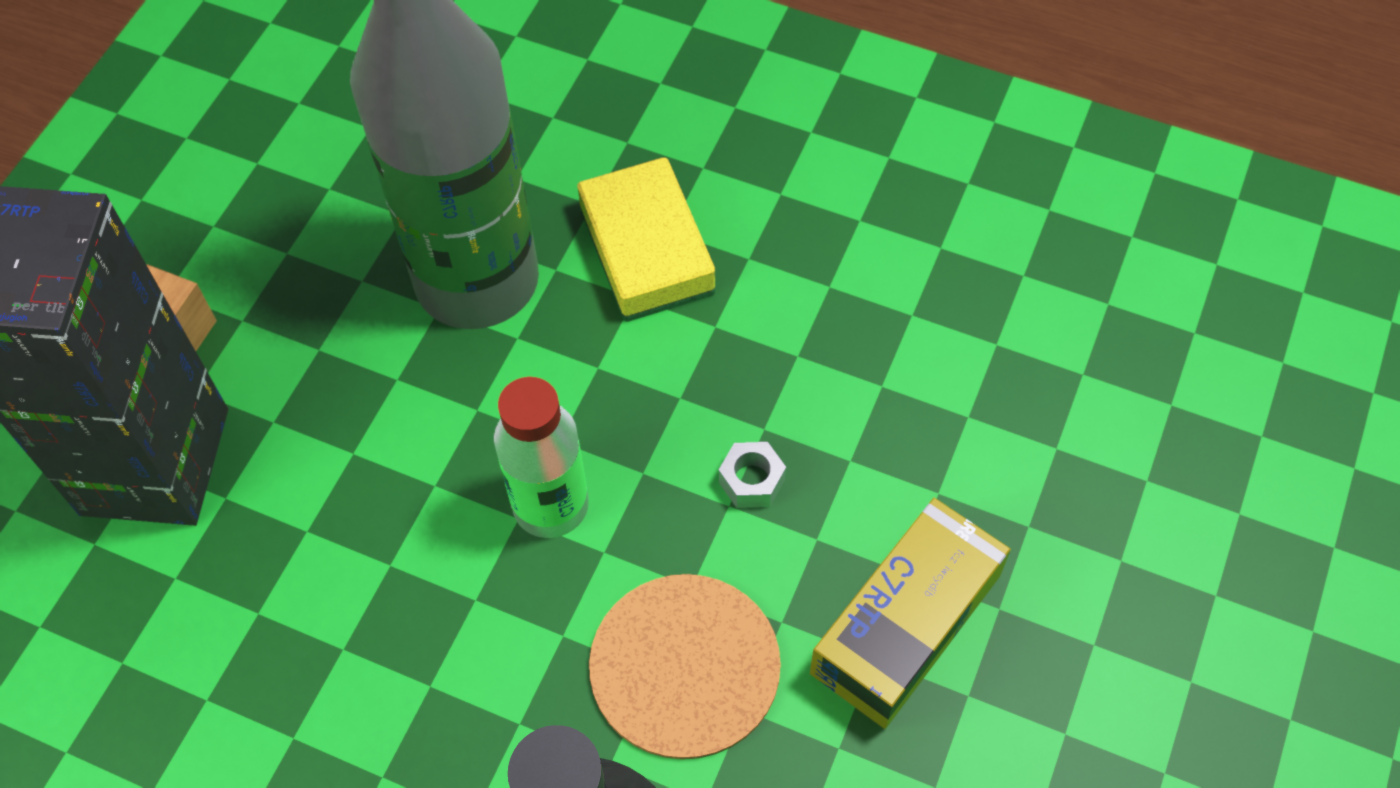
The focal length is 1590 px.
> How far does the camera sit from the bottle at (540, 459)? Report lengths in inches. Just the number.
31.5
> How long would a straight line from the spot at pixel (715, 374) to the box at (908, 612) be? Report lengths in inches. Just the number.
7.6
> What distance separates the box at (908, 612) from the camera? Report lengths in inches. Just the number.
31.9
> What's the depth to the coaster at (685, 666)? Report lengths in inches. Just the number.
32.8
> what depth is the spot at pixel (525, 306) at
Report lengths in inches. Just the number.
37.4
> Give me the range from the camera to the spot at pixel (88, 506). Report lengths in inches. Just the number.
34.3
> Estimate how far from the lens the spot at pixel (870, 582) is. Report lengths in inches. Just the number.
32.2
